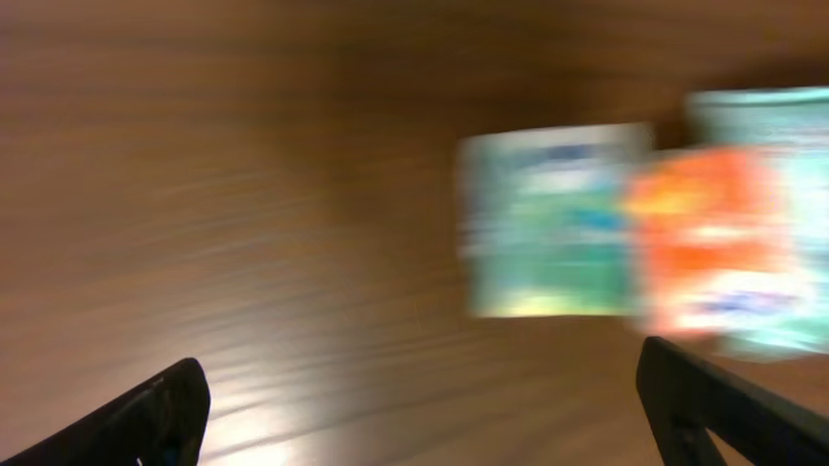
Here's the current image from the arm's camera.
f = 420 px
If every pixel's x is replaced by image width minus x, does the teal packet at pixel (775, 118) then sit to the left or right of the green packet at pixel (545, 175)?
left
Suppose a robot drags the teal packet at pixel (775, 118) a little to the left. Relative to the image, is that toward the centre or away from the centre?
toward the centre
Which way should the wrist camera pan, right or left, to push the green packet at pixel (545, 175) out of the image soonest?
left
